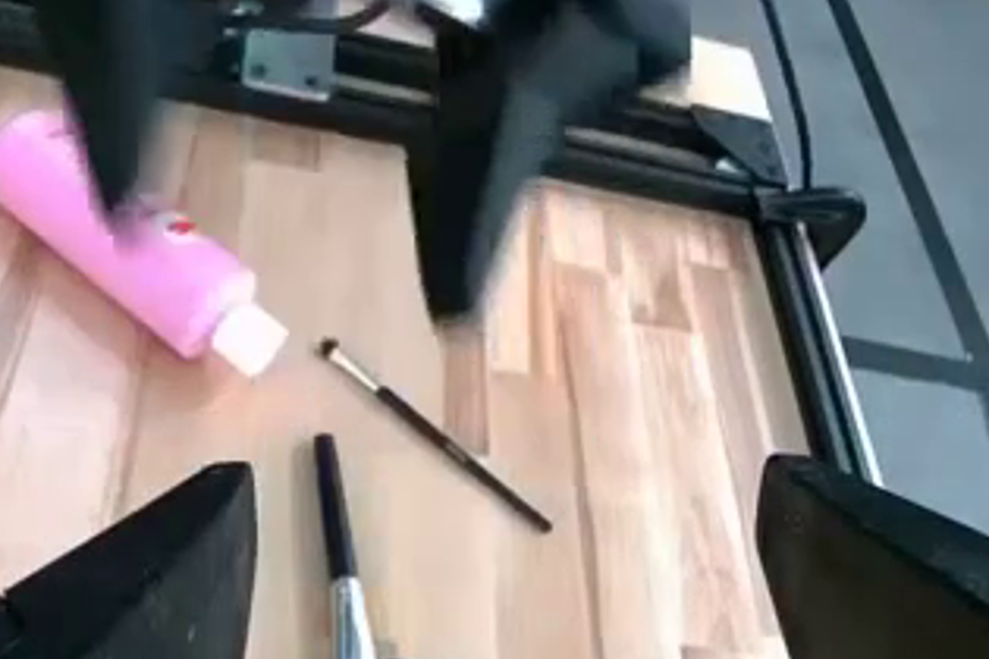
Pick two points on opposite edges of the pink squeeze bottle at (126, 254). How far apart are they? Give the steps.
Physical size: about 4.5 cm
Opposite edges: (101, 286), (163, 211)
Size in pixels = sqrt((163 - 101)^2 + (286 - 211)^2) = 97 px
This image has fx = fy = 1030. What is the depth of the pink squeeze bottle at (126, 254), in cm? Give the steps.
Distance from the camera = focal length * physical size / size in pixels = 1030 * 4.5 / 97 = 47.8 cm
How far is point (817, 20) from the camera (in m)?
2.609
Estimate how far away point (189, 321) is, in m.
0.453
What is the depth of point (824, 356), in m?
0.582
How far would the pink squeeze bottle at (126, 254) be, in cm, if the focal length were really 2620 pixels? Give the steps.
Distance from the camera = focal length * physical size / size in pixels = 2620 * 4.5 / 97 = 121.5 cm
